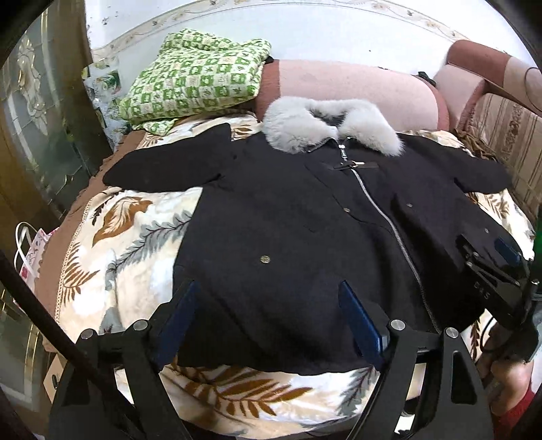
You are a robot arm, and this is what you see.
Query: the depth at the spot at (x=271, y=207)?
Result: Around 300 mm
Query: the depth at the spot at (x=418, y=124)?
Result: Around 559 mm
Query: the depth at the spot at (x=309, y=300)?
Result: Around 200 mm
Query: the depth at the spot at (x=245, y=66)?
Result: Around 466 mm
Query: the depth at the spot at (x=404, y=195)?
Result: Around 321 mm
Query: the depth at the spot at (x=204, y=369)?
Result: Around 188 mm
